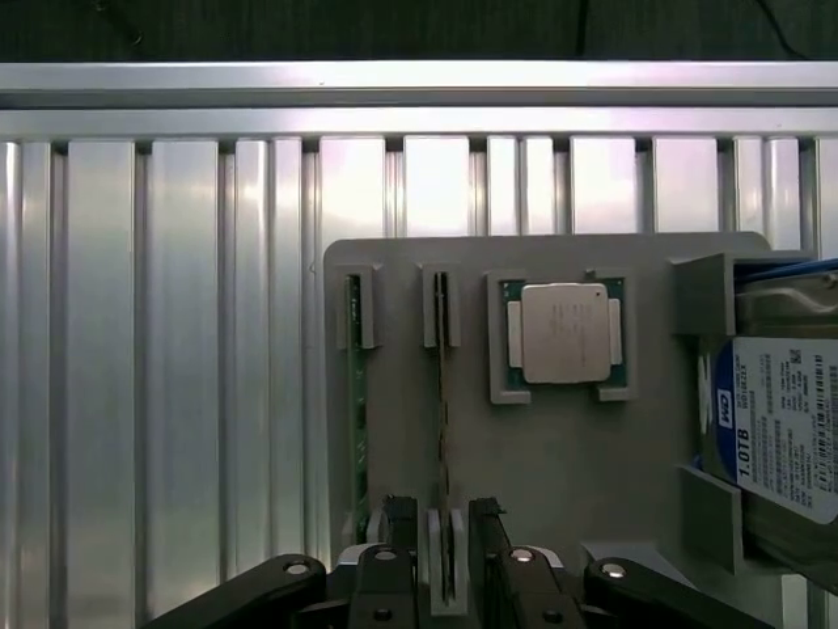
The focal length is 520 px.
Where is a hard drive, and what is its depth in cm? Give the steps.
Location: (786, 431)
Edge pixels: (768, 274), (768, 554)
Size in pixels = 554 − 274 = 280 px
Physical size ≈ 10.3 cm
Distance = focal length × physical size ÷ size in pixels = 520 × 10.3 ÷ 280 = 19.1 cm
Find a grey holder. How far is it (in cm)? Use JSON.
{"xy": [576, 459], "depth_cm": 23.4}
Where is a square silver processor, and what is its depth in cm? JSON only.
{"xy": [566, 330], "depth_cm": 22.2}
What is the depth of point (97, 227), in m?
0.240
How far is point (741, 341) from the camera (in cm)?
19.9
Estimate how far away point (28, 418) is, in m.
0.238
